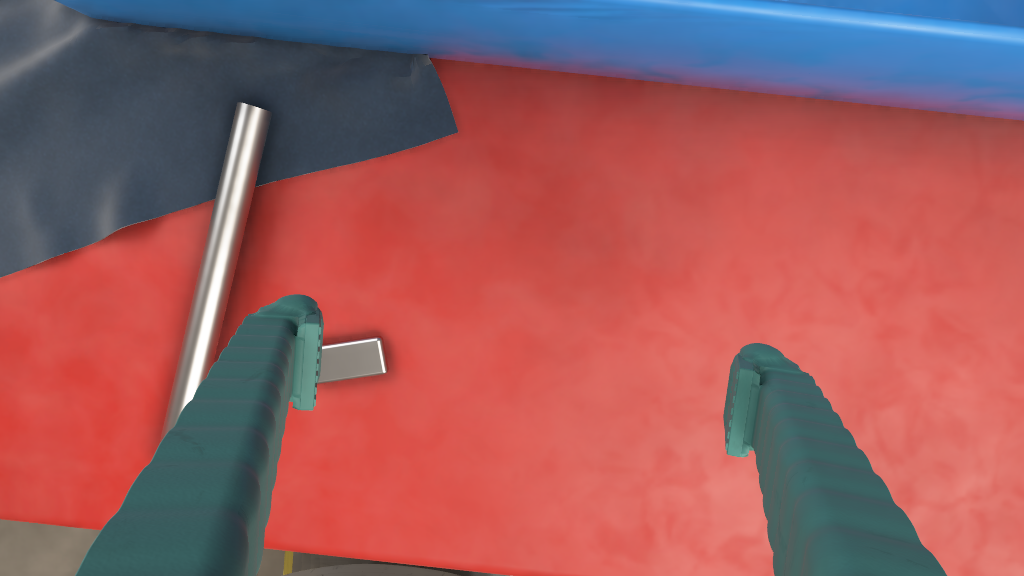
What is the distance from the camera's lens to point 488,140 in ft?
1.255

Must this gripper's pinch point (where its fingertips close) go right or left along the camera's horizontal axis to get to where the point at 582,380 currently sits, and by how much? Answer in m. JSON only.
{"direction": "right", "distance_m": 0.039}

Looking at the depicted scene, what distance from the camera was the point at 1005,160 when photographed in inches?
14.89

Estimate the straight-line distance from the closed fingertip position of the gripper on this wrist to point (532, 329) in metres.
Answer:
0.095

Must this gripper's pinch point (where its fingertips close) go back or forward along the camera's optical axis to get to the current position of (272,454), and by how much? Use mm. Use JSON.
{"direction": "back", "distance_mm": 146}

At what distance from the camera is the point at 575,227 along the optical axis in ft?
1.271

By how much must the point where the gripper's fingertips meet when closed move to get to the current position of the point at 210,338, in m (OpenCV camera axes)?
(-0.191, -0.007, 0.082)

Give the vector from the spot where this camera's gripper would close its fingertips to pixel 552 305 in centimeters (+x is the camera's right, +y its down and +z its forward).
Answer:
(2.0, -2.7, 9.3)

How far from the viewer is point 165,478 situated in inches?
4.47

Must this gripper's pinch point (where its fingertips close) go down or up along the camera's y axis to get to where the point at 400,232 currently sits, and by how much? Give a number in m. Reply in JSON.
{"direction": "up", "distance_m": 0.073}

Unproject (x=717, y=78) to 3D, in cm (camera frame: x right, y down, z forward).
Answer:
(11.5, -11.7, 34.9)

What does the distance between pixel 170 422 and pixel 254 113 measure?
0.644ft

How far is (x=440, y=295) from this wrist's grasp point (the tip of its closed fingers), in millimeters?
111

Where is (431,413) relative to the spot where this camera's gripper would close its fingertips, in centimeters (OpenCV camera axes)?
(-5.8, 4.3, 10.2)

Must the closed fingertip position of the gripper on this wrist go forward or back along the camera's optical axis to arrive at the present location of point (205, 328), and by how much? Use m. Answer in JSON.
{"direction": "forward", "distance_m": 0.079}

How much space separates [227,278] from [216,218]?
37 mm

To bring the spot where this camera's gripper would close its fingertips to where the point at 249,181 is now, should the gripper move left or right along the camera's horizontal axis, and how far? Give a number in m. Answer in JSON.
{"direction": "left", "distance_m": 0.163}

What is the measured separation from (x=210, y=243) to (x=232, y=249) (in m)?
0.012

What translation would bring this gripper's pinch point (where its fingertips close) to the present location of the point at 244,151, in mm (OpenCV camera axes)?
(-163, -118, 65)

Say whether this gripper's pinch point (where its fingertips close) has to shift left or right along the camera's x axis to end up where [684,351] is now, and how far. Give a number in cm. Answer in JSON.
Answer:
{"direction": "right", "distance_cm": 10.4}
